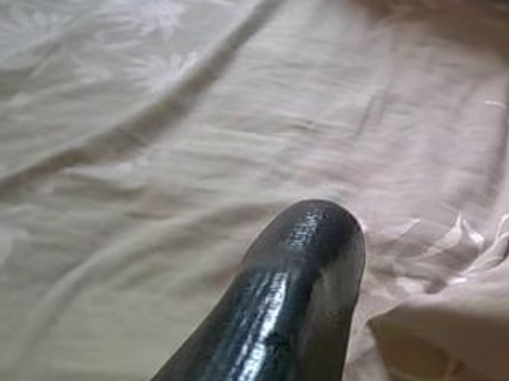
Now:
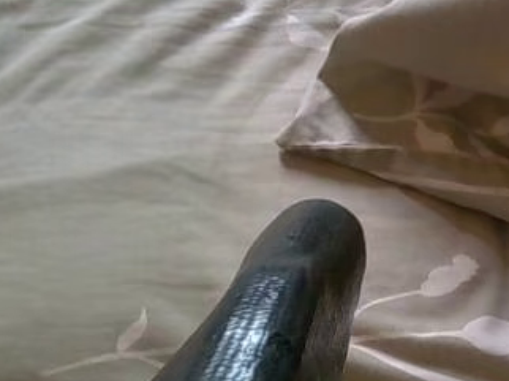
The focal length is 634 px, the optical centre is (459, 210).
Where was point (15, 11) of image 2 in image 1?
[126, 198]
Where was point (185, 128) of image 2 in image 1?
hidden
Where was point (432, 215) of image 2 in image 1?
out of view
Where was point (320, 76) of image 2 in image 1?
[368, 324]
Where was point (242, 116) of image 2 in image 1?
hidden
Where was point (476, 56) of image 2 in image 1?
[508, 361]
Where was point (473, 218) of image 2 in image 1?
out of view
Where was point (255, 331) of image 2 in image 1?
on the gripper
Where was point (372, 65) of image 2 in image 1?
[417, 335]
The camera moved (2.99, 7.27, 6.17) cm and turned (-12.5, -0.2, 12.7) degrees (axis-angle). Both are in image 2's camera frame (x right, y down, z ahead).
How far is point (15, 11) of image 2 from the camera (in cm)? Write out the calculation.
In image 1: (126, 198)
Lens distortion: too large to triangulate
Depth by eye: about 39.4 cm
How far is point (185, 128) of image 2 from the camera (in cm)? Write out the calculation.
In image 1: hidden, so can't triangulate
Depth by eye: about 35.6 cm
